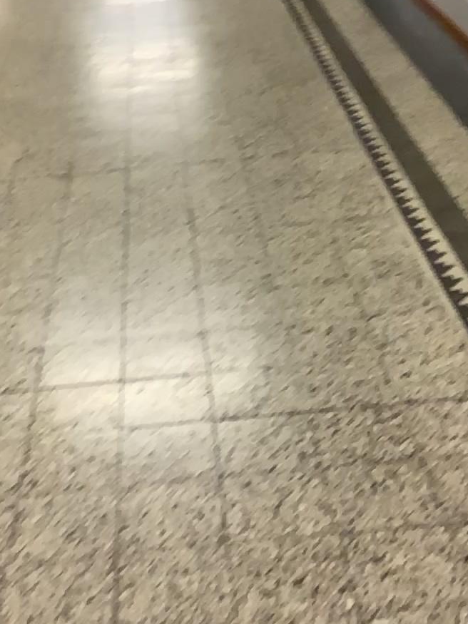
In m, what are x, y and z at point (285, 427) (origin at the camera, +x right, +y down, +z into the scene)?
(0.11, 0.24, 2.46)

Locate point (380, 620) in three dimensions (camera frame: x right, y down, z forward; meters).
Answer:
(0.24, 0.50, 1.94)

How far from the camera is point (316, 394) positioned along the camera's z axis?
2.57 m

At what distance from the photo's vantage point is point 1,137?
168 inches

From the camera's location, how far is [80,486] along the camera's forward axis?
2322mm

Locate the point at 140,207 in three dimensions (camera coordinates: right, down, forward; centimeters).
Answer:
(-30, -33, 358)

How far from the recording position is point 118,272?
3.19 meters

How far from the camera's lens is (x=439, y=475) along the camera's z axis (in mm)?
2283

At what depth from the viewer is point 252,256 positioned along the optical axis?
3218 mm

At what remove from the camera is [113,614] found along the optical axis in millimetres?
1996

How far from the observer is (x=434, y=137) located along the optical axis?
394cm

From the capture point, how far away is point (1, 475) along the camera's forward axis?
2.37m
